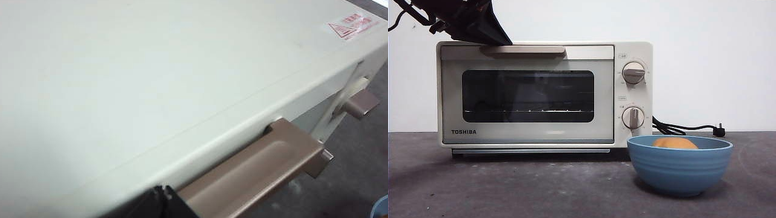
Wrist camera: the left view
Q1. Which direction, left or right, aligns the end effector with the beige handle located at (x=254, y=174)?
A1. right

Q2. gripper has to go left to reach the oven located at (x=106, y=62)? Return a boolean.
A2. True

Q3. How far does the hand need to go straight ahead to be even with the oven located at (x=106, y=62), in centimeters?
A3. 8.4

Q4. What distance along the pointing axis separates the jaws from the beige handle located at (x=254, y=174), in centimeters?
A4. 4.0

